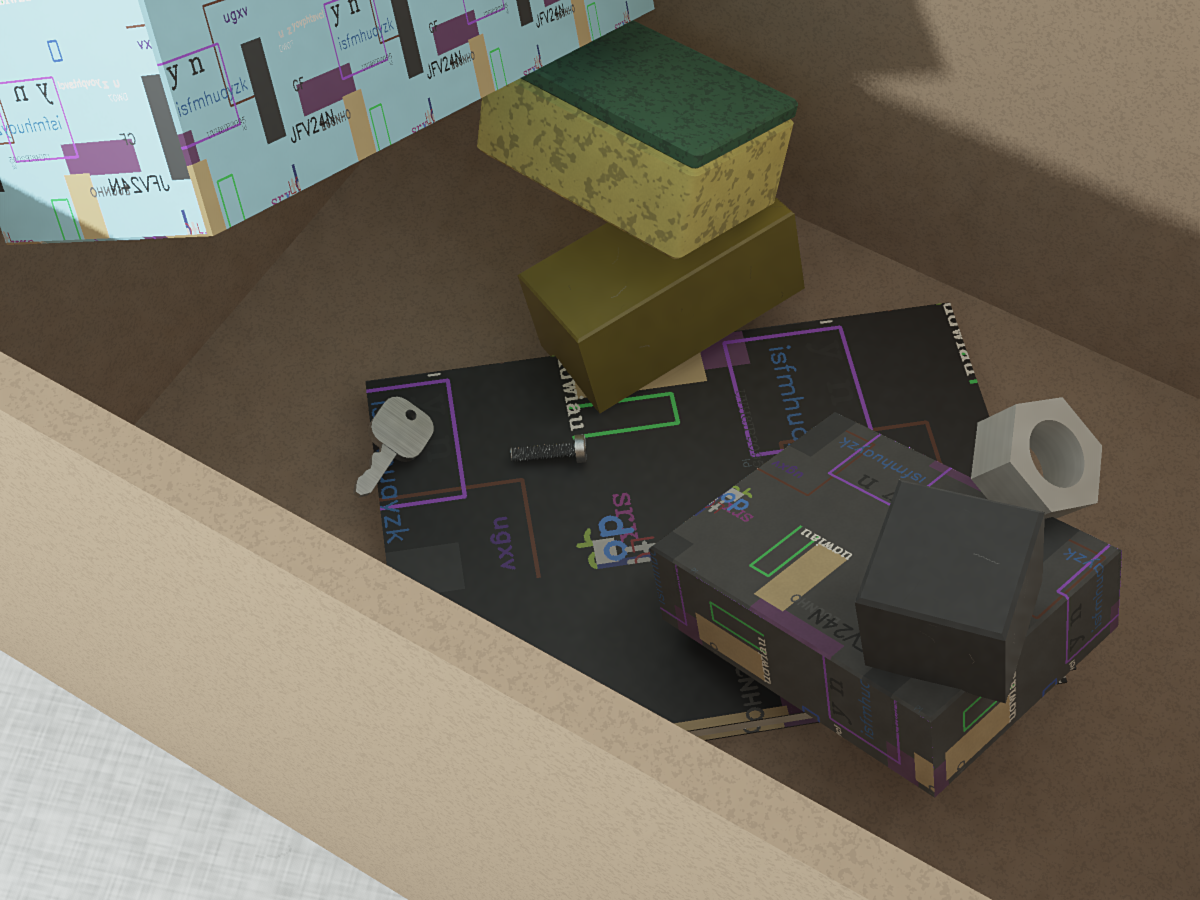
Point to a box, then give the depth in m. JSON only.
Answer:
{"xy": [804, 579], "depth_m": 0.456}

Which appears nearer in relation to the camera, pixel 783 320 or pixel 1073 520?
pixel 1073 520

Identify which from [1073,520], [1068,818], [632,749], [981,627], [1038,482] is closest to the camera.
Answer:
[632,749]

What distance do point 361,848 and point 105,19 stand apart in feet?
0.789

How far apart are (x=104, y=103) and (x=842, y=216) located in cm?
32.3

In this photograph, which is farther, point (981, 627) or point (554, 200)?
point (554, 200)

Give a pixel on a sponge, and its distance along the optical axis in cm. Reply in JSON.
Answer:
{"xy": [645, 136], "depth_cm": 48.6}

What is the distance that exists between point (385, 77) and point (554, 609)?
7.45 inches

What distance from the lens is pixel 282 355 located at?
1.873ft

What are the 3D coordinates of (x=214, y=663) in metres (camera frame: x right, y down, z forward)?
(-0.090, 0.050, 0.373)

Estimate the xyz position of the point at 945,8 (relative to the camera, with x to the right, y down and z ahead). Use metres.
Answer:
(0.107, -0.136, 0.492)

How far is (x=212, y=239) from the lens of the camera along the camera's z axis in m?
0.545

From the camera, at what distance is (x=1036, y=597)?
42.4cm

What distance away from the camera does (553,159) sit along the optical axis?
51.5 cm

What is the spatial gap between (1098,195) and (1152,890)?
0.717 feet

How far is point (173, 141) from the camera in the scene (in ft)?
1.088

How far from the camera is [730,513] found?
0.484 m

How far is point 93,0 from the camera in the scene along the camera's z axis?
1.065 feet

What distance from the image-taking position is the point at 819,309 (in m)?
0.585
